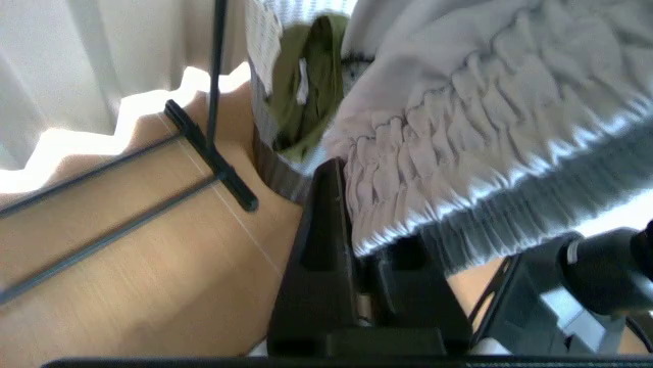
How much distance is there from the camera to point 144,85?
0.848 meters

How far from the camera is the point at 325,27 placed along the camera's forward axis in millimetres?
483

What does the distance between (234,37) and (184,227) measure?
0.490 metres

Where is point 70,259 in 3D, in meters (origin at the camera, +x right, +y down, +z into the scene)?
(-0.516, 0.160, 0.679)

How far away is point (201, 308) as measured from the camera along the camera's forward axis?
0.718 m

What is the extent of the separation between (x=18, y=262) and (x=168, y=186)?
12.35 inches

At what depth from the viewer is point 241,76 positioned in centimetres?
100.4

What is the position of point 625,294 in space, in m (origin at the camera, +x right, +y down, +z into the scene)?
(0.313, 0.117, 0.336)

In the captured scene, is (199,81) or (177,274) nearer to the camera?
(177,274)

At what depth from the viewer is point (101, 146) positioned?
809 millimetres

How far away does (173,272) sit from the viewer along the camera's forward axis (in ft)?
2.403

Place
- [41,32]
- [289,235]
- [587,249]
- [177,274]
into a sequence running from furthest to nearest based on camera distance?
[289,235]
[177,274]
[41,32]
[587,249]

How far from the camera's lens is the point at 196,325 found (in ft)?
2.292

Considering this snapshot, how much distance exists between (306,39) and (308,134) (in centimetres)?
14.9

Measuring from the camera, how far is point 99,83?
27.68 inches

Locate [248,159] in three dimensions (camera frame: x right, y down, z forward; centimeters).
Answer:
(-20.3, -6.0, 92.4)

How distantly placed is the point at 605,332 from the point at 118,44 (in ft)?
3.155

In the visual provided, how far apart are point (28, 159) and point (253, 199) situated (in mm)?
491

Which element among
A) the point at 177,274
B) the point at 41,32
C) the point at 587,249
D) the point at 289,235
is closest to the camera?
the point at 587,249

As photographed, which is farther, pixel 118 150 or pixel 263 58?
pixel 118 150

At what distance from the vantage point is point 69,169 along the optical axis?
76.3 centimetres

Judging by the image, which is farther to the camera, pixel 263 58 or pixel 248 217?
pixel 248 217

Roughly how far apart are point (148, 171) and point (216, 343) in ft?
1.451
